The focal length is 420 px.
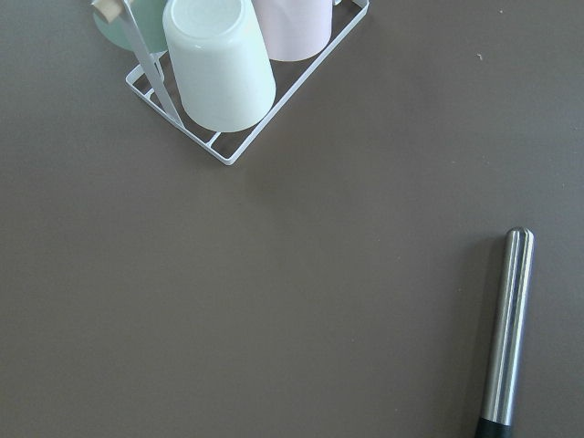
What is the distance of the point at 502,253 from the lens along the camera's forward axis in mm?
406

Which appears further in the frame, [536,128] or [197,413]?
[536,128]

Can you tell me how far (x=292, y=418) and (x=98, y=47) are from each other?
0.41 meters

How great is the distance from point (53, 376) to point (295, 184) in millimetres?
275

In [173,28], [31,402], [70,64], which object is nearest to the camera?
[173,28]

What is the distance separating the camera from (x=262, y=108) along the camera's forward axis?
325mm

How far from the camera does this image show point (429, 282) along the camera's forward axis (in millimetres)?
397

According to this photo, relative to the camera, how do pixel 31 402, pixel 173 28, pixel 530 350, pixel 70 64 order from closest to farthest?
1. pixel 173 28
2. pixel 31 402
3. pixel 530 350
4. pixel 70 64

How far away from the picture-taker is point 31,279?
15.14 inches

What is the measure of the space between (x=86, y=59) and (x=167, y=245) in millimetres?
213

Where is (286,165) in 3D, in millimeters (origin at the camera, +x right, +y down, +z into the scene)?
(-5, -55, 417)

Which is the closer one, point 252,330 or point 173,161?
point 252,330

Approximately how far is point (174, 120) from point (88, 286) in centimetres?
17.4

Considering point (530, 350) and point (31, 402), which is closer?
point (31, 402)

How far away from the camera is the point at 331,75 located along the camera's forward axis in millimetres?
439

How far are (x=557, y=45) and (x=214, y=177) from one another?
1.293ft

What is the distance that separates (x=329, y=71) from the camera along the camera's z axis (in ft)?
1.45

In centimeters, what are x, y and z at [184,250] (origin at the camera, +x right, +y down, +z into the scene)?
(-10.0, 2.7, 39.5)

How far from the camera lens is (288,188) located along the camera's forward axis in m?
0.41

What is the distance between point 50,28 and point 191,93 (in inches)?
9.94

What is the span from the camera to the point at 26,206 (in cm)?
39.9

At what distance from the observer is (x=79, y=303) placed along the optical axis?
0.38 metres

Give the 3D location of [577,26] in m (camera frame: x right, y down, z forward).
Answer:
(0.314, -0.215, 0.464)
